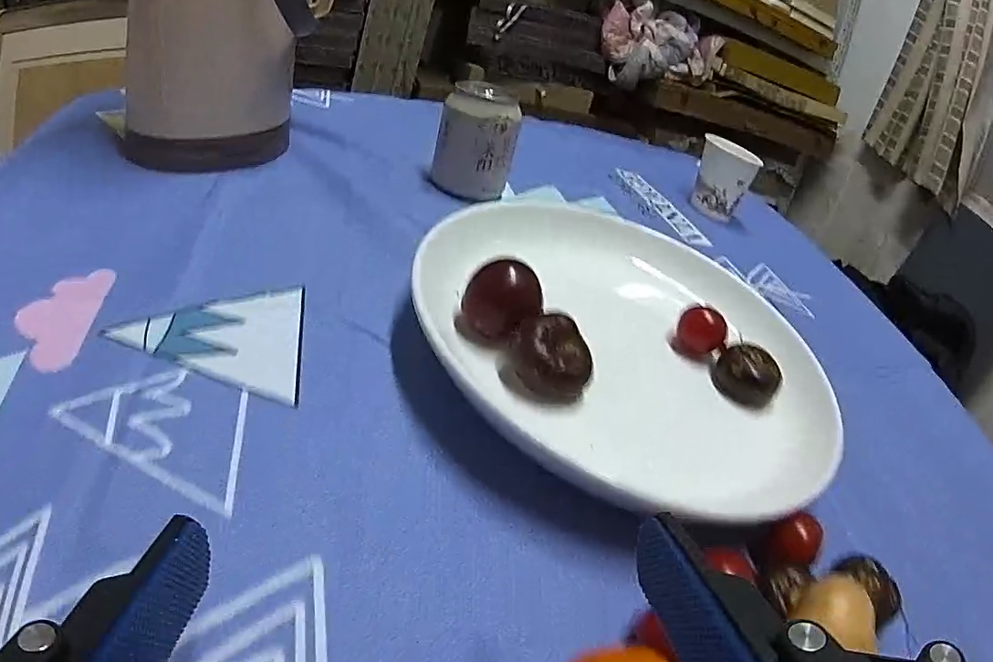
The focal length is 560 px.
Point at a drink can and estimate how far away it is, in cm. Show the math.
Location: (475, 152)
Endpoints: (438, 132), (515, 151)
Span in the image = √((515 − 438)² + (151 − 132)²) = 79 px
True span ≈ 6.3 cm
Depth = focal length × true span / span in the image = 560 × 6.3 / 79 = 44.7 cm
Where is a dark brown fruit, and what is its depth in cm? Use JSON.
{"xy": [747, 371], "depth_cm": 28.1}
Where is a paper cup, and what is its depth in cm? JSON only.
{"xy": [724, 188], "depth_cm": 53.0}
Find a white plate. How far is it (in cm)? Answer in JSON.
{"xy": [651, 465], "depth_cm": 24.0}
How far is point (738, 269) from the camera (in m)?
0.46
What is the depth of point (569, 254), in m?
0.37
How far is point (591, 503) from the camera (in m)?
0.23
